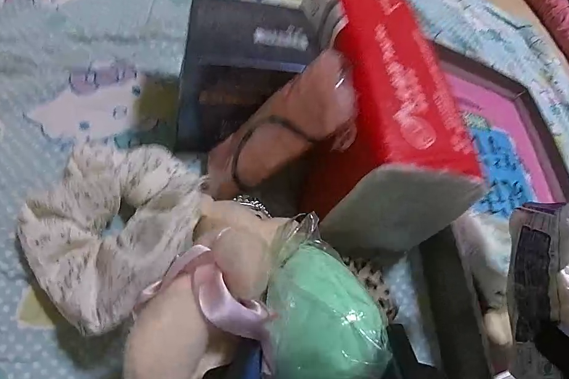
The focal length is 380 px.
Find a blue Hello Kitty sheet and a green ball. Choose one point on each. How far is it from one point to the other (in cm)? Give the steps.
Blue Hello Kitty sheet: at (60, 9), depth ≈ 19.8 cm
Green ball: at (328, 326), depth ≈ 11.0 cm
Offset across the image ≈ 29.0 cm
Depth offset = 19.8 − 11.0 = 8.8 cm
Straight-line distance = √(offset across the image² + depth offset²) = √(29.0² + 8.8²) = 30.3 cm
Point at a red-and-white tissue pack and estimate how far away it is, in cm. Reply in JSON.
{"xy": [407, 176], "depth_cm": 15.8}
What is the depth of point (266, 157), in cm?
17.4
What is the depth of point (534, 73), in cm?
51.0
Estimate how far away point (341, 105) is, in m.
0.156
